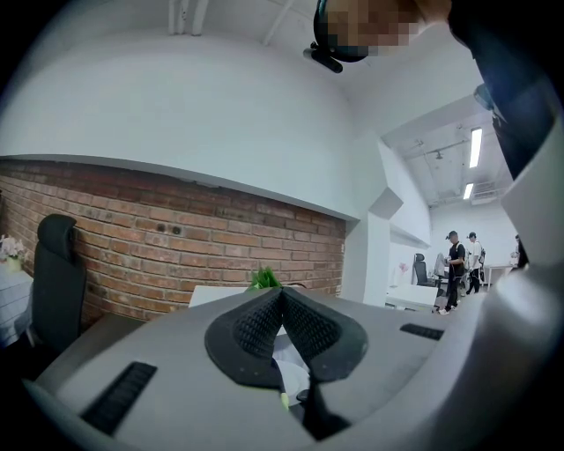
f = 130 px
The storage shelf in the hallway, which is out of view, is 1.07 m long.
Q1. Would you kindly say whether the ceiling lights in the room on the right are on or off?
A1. They are on.

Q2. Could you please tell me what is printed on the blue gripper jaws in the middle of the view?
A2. The gripper jaws are black, not blue.

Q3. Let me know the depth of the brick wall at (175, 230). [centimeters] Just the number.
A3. 47.0

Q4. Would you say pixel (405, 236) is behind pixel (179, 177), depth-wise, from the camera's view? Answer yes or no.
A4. yes

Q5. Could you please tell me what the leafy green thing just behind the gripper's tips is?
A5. A plant.

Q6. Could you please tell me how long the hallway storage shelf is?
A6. 1.07 m

